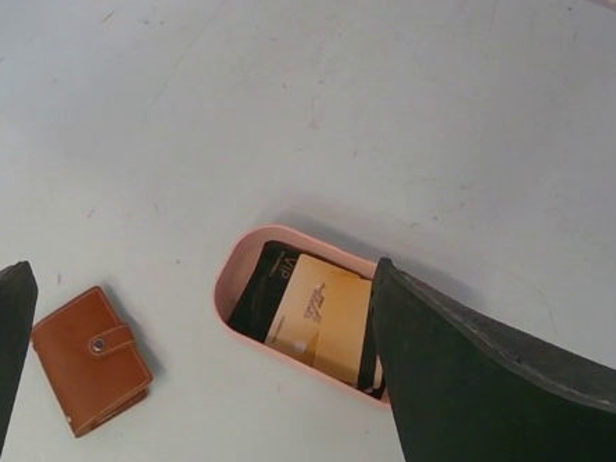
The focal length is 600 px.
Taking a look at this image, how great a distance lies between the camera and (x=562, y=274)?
53.7cm

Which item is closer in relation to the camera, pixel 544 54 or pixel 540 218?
pixel 540 218

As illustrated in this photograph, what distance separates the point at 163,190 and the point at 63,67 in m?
0.21

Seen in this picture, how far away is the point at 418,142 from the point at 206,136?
0.20m

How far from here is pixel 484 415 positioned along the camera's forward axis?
3.76 inches

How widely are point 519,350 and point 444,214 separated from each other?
0.47 m

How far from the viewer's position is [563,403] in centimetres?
7.6

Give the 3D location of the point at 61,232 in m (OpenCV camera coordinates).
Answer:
(-0.240, 0.002, 0.555)

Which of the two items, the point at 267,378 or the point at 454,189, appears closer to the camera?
the point at 267,378

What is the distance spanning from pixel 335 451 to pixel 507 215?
0.25 meters

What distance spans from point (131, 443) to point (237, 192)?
24.2 cm

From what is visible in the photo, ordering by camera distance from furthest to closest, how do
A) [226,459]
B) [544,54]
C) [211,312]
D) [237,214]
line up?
1. [544,54]
2. [237,214]
3. [211,312]
4. [226,459]

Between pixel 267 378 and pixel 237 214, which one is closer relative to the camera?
pixel 267 378

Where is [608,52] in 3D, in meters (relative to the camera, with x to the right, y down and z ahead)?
(0.284, -0.173, 0.621)

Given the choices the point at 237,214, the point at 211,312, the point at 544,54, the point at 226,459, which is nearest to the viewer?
the point at 226,459

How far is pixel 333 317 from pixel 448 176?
0.570ft

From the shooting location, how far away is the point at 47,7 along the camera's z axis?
2.196 ft

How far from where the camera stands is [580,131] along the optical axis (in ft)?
1.93

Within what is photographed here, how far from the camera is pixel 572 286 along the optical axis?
20.97 inches

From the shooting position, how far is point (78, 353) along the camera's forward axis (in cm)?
49.1

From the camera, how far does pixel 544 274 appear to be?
53.7cm

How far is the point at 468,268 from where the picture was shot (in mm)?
538

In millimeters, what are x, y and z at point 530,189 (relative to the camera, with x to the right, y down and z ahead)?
(193, -38, 566)
